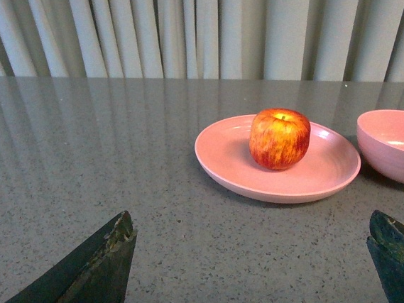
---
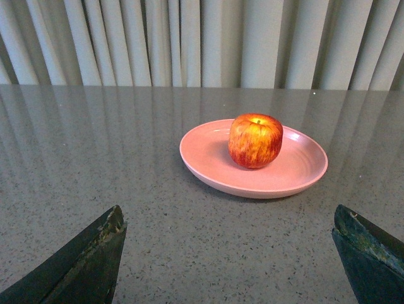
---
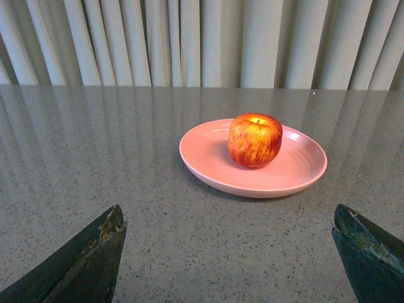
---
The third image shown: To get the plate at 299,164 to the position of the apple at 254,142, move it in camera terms 7.0 cm left, 2.8 cm up and 4.4 cm back.
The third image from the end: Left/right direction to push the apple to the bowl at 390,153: right.
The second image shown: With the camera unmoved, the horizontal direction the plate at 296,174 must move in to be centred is left.
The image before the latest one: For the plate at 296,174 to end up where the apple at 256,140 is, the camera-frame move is 5.9 cm left, 4.2 cm up and 2.7 cm back.
